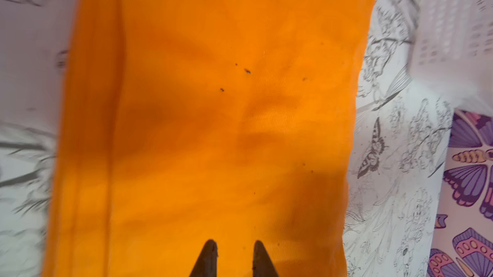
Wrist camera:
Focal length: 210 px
**The gripper must shift which way to line up with the ribbed orange waistband cloth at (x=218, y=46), left or right?**
left

**Sideways distance, fingertips to the basket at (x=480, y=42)?**
right: 0.292 metres

**Robot self-check: advance 0.51 metres in gripper direction; still short of the basket? (yes/no)**
no

**Give the along-axis distance from the fingertip plane to the ribbed orange waistband cloth.**
0.092 metres

